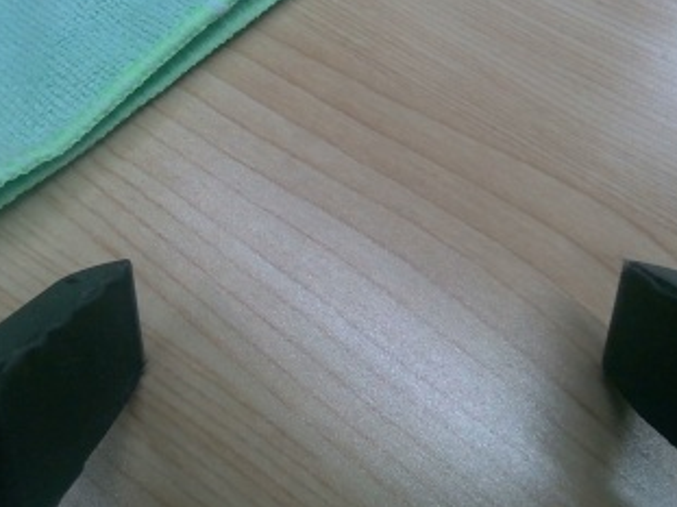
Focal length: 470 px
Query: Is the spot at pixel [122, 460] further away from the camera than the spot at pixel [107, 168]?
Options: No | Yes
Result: No
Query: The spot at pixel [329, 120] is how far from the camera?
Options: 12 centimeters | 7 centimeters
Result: 12 centimeters
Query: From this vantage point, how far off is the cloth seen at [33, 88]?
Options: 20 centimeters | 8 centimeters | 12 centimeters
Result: 12 centimeters
